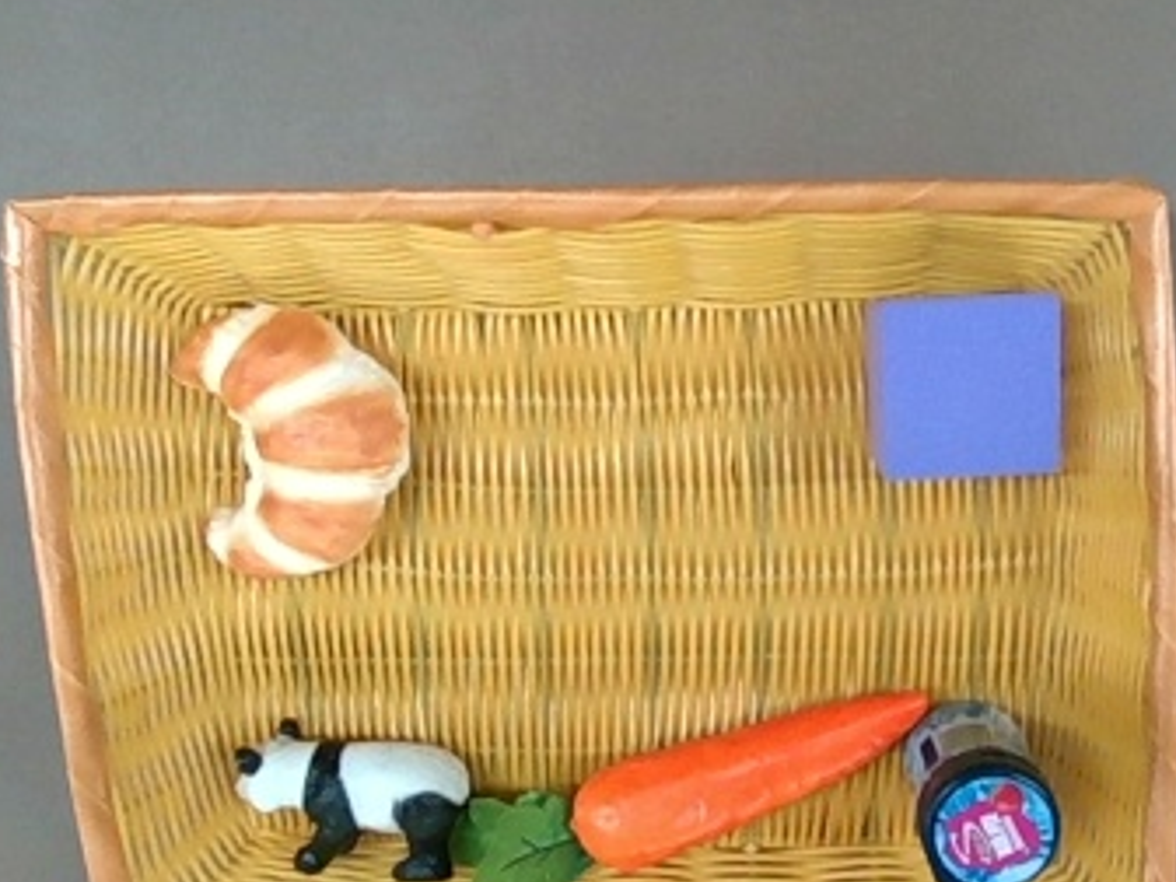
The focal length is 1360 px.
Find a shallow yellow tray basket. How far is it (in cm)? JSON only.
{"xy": [645, 544], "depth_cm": 53.0}
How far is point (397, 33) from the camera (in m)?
0.506
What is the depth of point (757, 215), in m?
0.457
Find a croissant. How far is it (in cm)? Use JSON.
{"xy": [320, 407], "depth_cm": 47.2}
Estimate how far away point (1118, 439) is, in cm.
48.1
